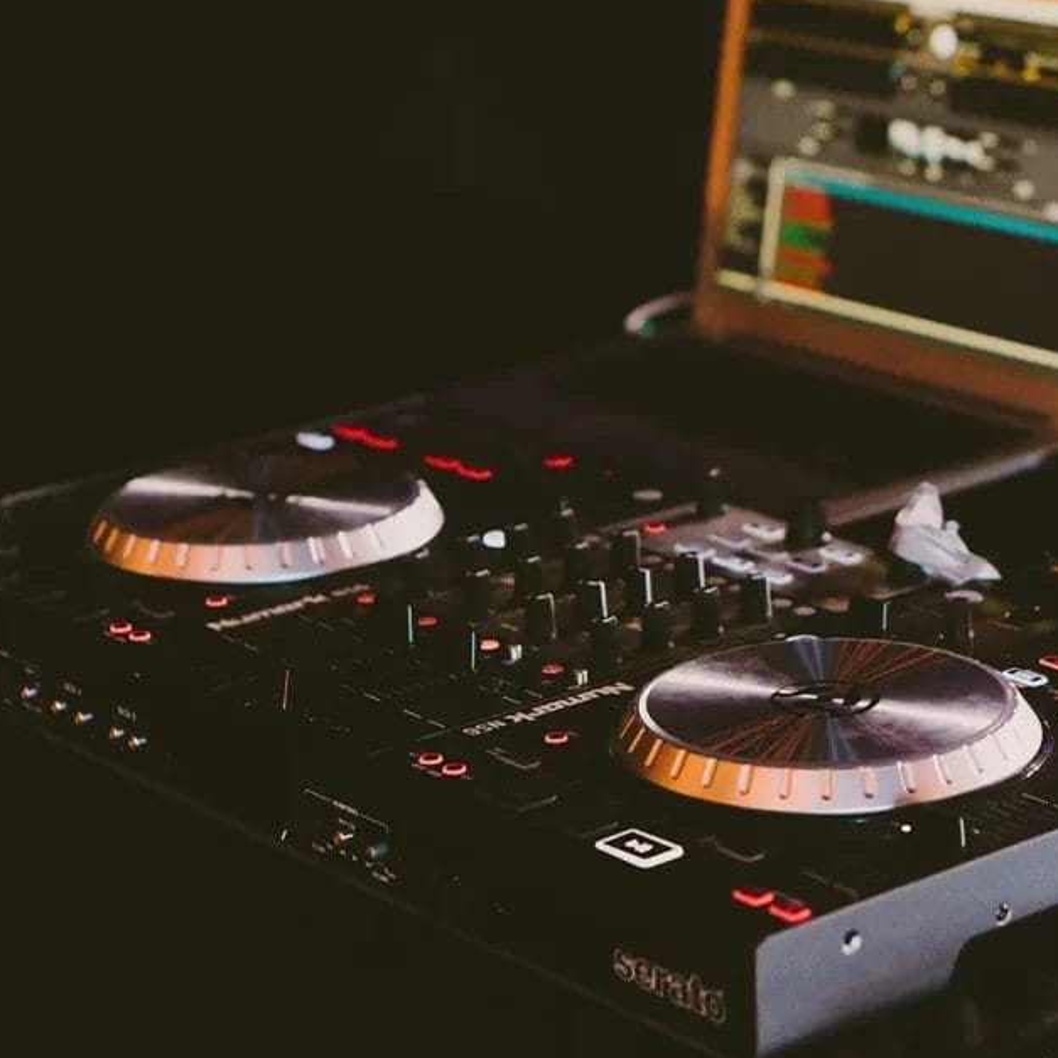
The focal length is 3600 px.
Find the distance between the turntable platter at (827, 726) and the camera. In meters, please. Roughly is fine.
That's 1.34 meters.
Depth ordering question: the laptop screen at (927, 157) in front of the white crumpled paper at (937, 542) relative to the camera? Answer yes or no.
No.
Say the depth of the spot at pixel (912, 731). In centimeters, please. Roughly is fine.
133 centimeters.
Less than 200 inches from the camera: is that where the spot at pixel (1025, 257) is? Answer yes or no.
Yes.
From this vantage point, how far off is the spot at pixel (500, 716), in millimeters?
About 1405 millimeters from the camera.
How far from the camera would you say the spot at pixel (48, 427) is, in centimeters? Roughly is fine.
I'd say 205 centimeters.
